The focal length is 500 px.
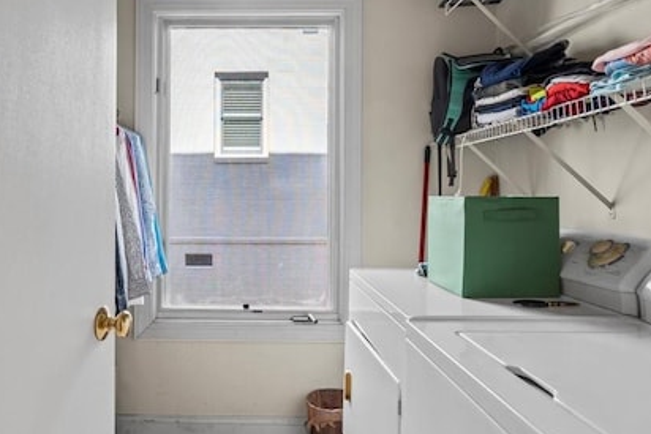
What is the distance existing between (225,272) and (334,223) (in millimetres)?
623

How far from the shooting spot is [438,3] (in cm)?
249

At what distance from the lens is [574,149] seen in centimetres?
193

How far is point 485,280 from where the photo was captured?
148 cm

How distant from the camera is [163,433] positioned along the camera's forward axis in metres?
2.41

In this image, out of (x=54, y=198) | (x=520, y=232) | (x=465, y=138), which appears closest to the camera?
(x=54, y=198)

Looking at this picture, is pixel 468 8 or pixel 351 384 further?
pixel 468 8

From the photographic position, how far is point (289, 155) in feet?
8.48

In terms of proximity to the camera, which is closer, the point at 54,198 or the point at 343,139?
the point at 54,198

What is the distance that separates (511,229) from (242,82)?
5.27ft

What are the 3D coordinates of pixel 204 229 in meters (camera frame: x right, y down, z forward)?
(-0.64, 0.07, 2.54)

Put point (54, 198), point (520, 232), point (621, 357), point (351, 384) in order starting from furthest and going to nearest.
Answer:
point (351, 384) → point (520, 232) → point (621, 357) → point (54, 198)

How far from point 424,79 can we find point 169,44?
1.31 m

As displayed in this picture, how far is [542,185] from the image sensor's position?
2158 mm

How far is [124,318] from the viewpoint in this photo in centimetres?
97

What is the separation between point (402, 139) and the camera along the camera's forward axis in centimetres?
253

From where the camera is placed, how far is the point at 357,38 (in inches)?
97.5

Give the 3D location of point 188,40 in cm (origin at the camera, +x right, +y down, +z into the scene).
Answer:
(-72, -93, 249)

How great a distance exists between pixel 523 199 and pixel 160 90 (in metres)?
1.79

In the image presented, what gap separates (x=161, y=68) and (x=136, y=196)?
2.61 feet

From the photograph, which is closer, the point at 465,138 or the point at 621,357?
the point at 621,357

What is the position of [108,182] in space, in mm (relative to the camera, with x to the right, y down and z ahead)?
(-457, -73, 991)

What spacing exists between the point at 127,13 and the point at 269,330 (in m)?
1.75
